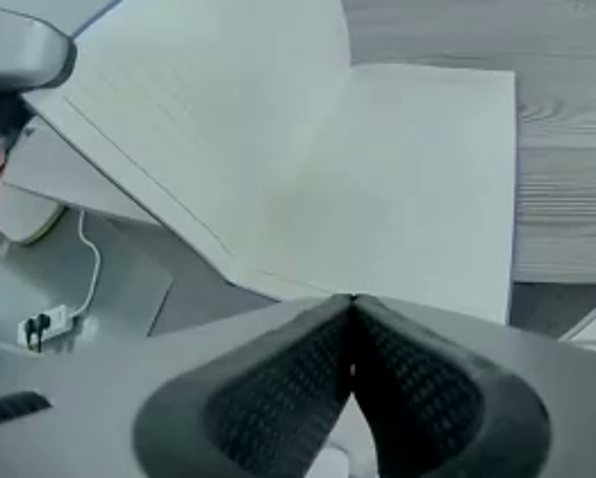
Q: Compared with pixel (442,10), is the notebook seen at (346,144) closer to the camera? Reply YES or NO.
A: YES.
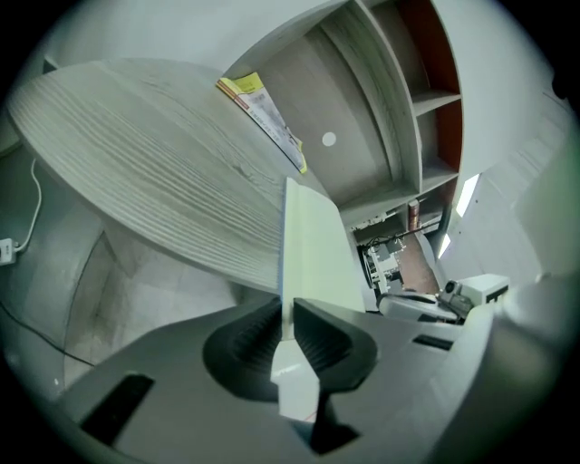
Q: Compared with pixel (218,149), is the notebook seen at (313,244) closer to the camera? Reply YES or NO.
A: NO.
